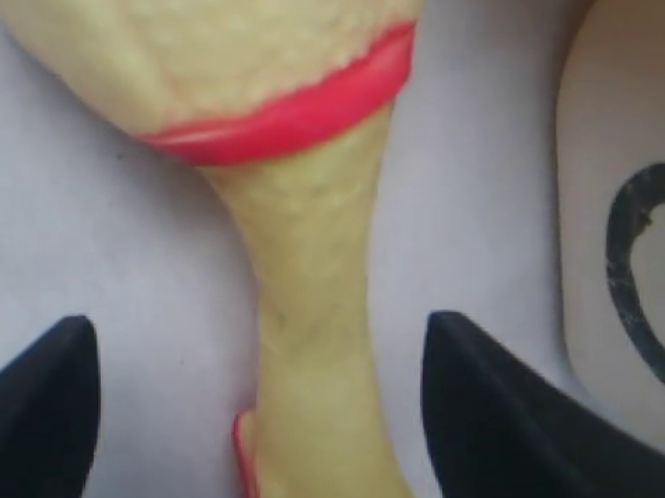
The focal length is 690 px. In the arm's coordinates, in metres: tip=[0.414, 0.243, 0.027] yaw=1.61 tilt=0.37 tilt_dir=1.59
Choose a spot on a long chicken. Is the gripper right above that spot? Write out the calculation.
Long chicken: pixel (279, 41)
Going straight down, the gripper lands at: (186, 246)
Gap right in the picture ≈ -0.001 m
Gap up in the picture ≈ 0.057 m
Picture right, in the arm's axes = (cos(yaw), sin(yaw)) = (cos(1.61), sin(1.61)) = (-0.039, 0.999)
Picture up, in the arm's axes = (-sin(yaw), cos(yaw)) = (-0.999, -0.039)
Move = gap right × picture right + gap up × picture up = -0.001 × (-0.039, 0.999) + 0.057 × (-0.999, -0.039) = (-0.057, -0.003) m
New position = tip + move = (0.414, 0.243) + (-0.057, -0.003) = (0.357, 0.240) m
Distance to move = √((-0.057)² + (-0.003)²) = 0.057 m
Lined up (within 0.02 m)? 0.057 ≥ 0.02, so no
